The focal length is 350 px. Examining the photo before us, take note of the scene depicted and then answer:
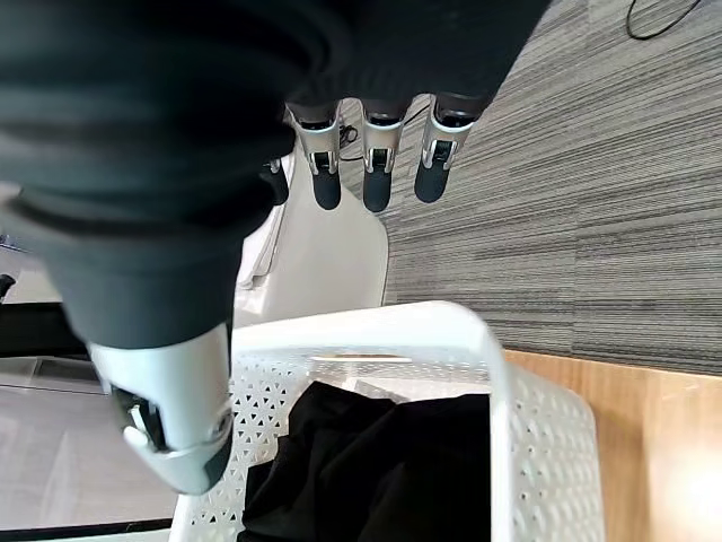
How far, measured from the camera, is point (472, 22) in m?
0.061

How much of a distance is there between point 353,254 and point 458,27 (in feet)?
2.523

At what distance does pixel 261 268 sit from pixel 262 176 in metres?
0.612

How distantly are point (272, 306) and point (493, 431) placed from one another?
0.560 metres

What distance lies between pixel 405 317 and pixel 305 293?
55.8 cm

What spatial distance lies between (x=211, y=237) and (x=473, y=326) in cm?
12.3

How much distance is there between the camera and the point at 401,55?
66mm

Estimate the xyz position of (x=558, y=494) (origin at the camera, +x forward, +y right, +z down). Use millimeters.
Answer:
(162, 98, 94)

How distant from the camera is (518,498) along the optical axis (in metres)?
0.138

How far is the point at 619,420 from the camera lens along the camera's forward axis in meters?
0.217

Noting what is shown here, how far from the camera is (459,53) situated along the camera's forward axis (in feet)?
0.224

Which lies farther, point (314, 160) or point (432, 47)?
point (314, 160)

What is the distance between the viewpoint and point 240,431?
286 millimetres

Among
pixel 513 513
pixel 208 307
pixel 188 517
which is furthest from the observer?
pixel 188 517

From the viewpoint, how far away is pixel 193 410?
69 mm

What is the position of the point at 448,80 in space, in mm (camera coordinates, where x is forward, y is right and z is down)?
(78, 23, -45)

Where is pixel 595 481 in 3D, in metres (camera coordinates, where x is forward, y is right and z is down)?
(0.198, 0.139, 0.108)

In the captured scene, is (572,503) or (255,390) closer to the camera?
(572,503)

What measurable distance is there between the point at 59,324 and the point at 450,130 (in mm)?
1173

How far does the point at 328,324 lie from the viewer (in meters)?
0.225

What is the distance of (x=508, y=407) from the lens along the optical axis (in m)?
0.143

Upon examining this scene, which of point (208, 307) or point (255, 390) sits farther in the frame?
point (255, 390)

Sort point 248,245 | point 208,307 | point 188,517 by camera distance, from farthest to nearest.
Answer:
1. point 248,245
2. point 188,517
3. point 208,307
